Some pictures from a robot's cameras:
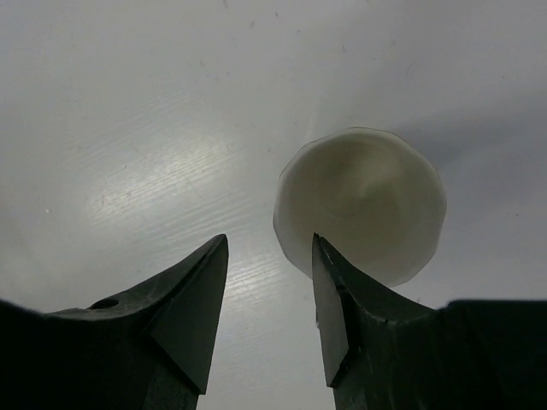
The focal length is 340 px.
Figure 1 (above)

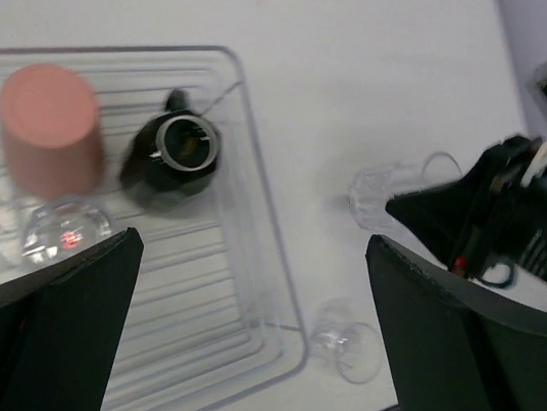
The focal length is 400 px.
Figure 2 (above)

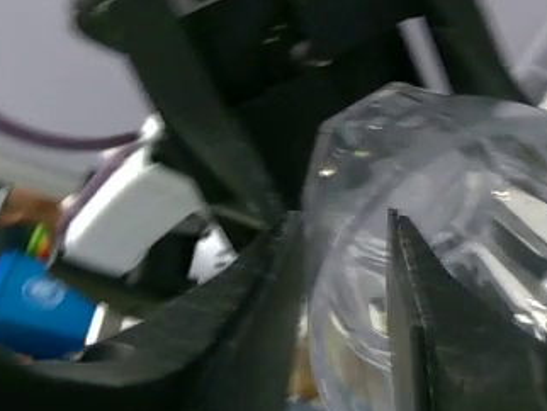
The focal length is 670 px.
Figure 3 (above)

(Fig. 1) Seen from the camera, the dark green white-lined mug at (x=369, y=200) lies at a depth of 268 millimetres.
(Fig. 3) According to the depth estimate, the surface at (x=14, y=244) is 3080 millimetres from the camera.
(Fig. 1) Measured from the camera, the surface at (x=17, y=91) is 294 millimetres away.
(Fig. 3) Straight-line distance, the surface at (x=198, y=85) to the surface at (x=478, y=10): 92 millimetres.
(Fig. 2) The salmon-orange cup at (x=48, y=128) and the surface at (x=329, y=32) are 440 millimetres apart.
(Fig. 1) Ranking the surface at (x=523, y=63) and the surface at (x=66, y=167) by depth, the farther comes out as the surface at (x=66, y=167).
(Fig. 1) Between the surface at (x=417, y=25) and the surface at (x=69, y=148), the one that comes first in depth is the surface at (x=417, y=25).
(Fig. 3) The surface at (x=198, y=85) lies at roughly 210 millimetres from the camera.
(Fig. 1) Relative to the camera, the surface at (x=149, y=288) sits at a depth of 88 millimetres.
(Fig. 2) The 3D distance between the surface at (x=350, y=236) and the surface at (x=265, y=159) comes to 155 millimetres.
